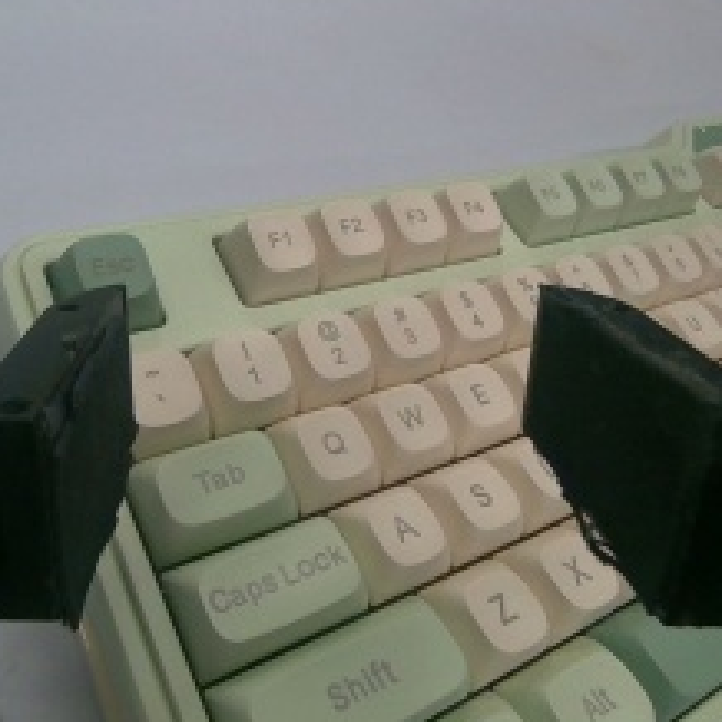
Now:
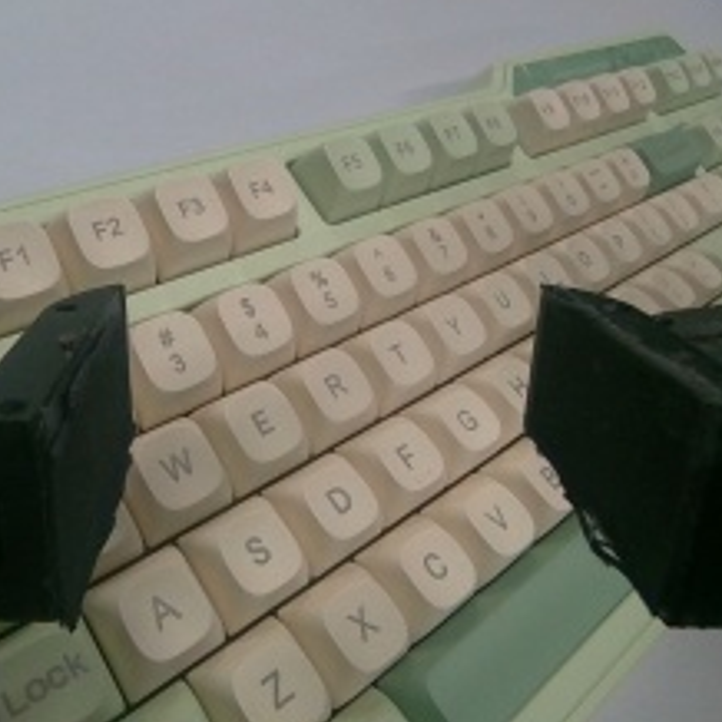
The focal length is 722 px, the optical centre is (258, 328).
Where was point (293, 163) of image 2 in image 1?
[497, 192]
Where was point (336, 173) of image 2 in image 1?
[537, 201]
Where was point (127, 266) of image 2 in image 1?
[366, 257]
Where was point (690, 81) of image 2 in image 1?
out of view
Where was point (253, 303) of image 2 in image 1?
[470, 297]
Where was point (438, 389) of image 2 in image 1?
hidden
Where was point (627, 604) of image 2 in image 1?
out of view
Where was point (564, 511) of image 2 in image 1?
out of view
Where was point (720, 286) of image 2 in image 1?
out of view
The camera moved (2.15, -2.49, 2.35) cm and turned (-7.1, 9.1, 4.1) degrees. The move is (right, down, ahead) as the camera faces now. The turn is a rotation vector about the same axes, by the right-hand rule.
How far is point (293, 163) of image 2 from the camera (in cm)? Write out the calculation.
In image 1: (497, 192)
Lens distortion: small
Without the rotation = (497, 192) rotated by (7.1, -9.1, -4.1) degrees = (367, 91)
Parallax in x = 367 − 293 = 74 px
Pixels from centre = 367 − 258 = 109 px
Depth = (focal length × move right − pixels from centre × move ahead) / parallax = (722 × 2.15 − 109 × 2.35) / 74 = (1552.3 − 256.15) / 74 = 1296.15 / 74 = 17.5 cm
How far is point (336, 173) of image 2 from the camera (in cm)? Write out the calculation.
In image 1: (537, 201)
Lens distortion: small
Without the rotation = (537, 201) rotated by (7.1, -9.1, -4.1) degrees = (406, 99)
Parallax in y = 99 − 173 = -74 px
Pixels from centre = 99 − 328 = -229 px
Depth = (focal length × move down − pixels from centre × move ahead) / parallax = (722 × (-2.49) − (-229) × 2.35) / (-74) = (-1797.78 − (-538.15)) / (-74) = -1259.63 / (-74) = 17.0 cm
